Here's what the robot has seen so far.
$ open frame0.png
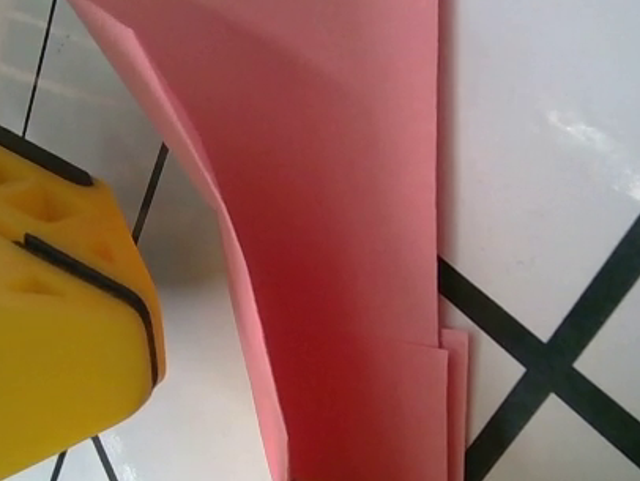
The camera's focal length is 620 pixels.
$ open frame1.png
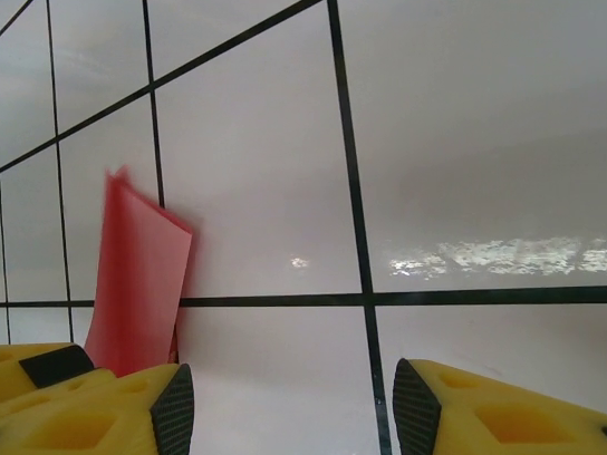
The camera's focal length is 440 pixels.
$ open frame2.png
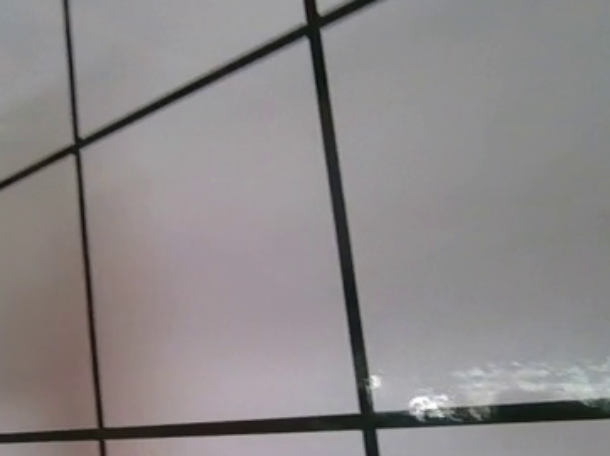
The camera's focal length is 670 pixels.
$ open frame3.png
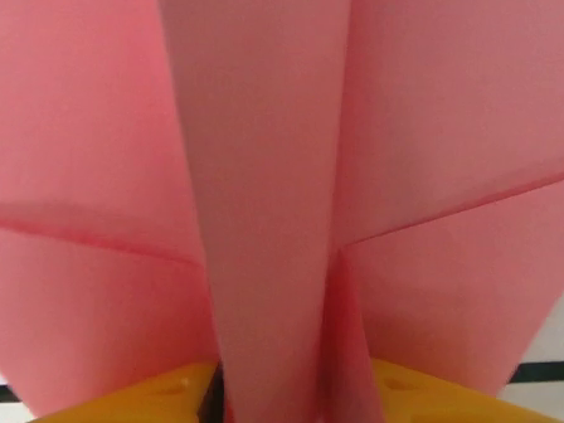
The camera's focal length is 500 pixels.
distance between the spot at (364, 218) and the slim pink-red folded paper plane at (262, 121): 0.025 metres
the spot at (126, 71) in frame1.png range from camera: 0.213 metres
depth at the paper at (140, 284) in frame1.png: 0.205 metres
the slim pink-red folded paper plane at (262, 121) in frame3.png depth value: 0.082 metres
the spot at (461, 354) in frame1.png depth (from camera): 0.121 metres
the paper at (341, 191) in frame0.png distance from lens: 0.094 metres
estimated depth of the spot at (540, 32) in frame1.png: 0.108 metres
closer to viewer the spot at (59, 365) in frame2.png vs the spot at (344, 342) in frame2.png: The spot at (344, 342) in frame2.png
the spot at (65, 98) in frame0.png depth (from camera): 0.195 metres
